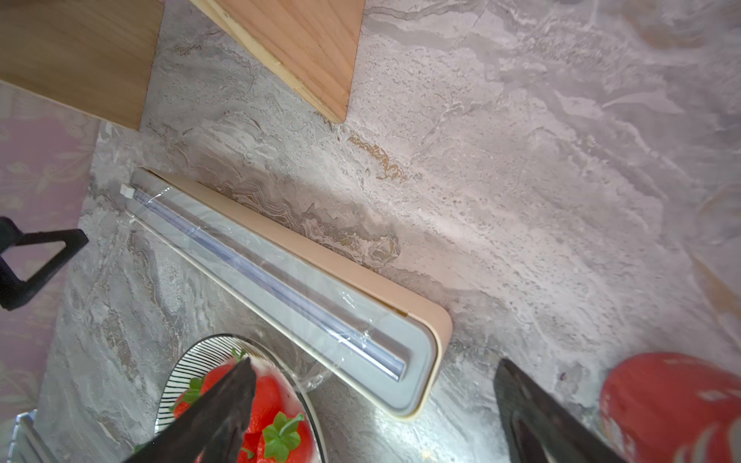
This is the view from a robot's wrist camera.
Q: Suppose the photo fades out column by column, beginning on the right. Is the plate at pixel (209, 351) gone before the middle of the picture?
A: No.
Q: The plate at pixel (209, 351) should sit in the middle of the final image. Trimming is not allowed, only adding canvas: which side, right or left?
A: Left.
